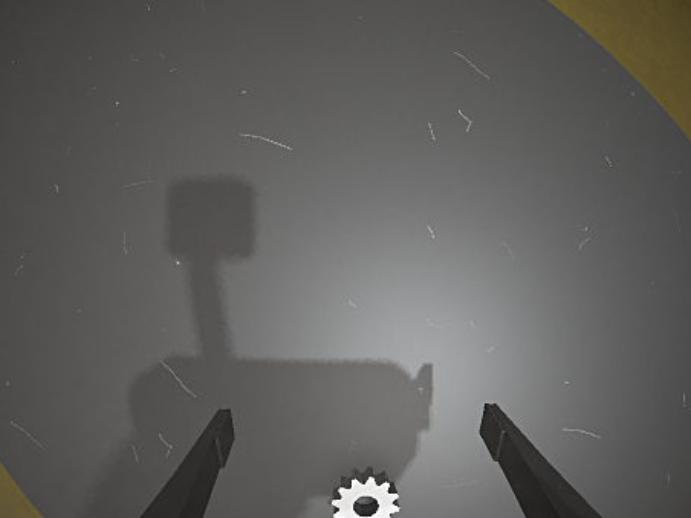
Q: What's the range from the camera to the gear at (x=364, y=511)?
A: It's about 0.194 metres away.
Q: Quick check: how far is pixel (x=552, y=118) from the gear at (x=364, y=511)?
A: That's roughly 0.271 metres.
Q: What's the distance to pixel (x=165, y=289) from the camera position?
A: The depth is 0.217 metres.
